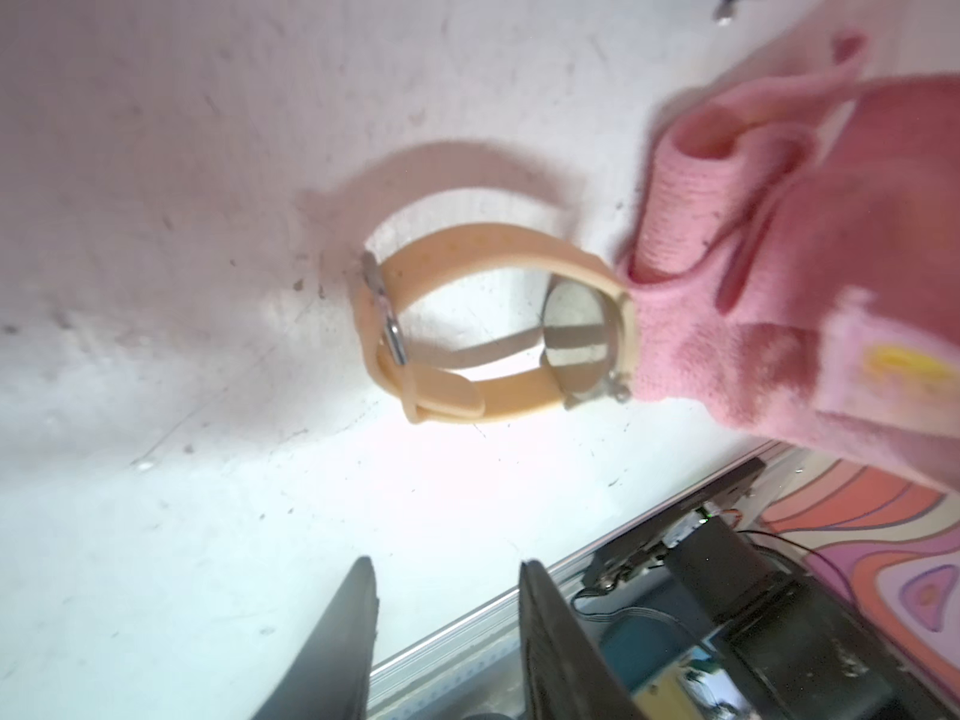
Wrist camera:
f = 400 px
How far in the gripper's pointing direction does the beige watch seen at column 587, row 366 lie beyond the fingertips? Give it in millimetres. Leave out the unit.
31
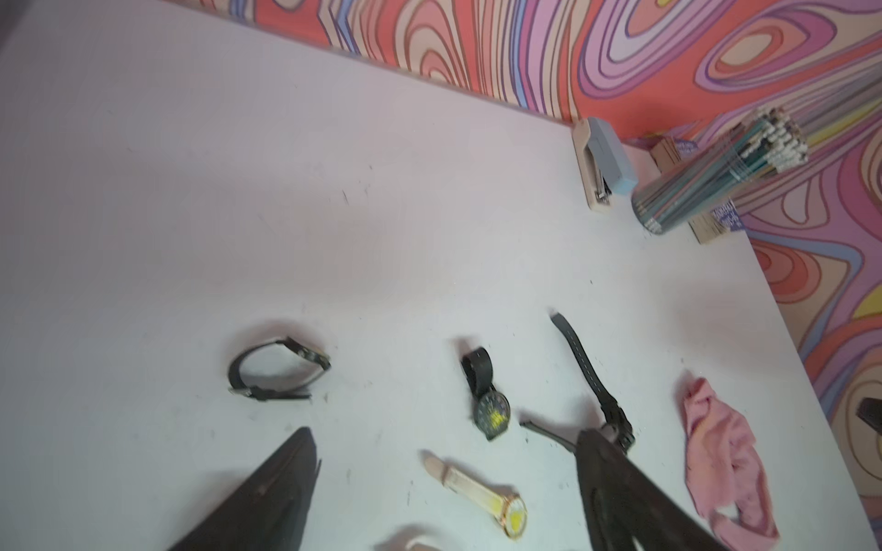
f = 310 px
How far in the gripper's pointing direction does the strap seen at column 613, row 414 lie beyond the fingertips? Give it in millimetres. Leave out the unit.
172
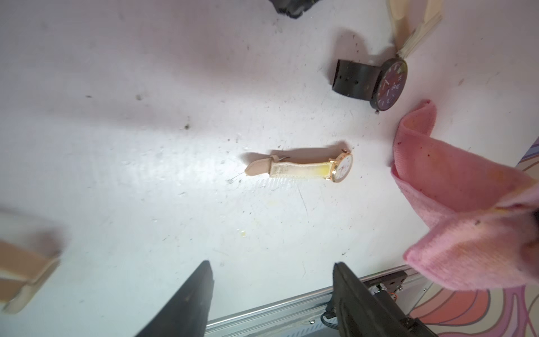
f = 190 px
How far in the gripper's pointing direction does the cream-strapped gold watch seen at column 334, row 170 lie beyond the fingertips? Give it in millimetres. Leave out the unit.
102
